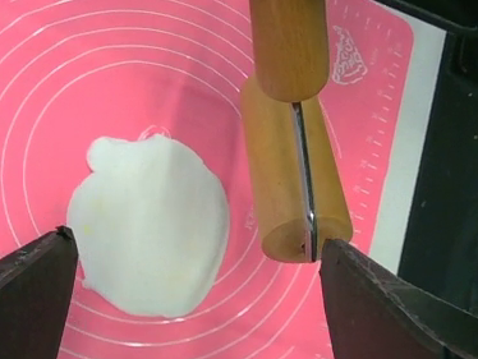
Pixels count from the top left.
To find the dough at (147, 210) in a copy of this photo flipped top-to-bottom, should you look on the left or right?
left
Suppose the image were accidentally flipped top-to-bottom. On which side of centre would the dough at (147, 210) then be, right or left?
left
